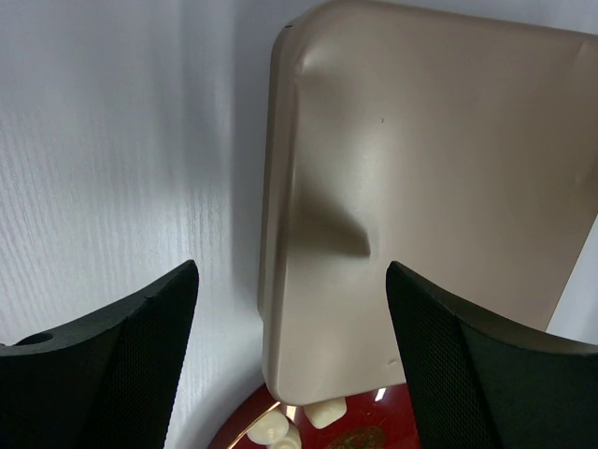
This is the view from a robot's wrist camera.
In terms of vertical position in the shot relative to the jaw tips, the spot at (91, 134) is further up.
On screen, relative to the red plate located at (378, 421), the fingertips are higher.
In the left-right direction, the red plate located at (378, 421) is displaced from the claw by 0.075 metres right.
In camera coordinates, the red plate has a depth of 0.329 metres.
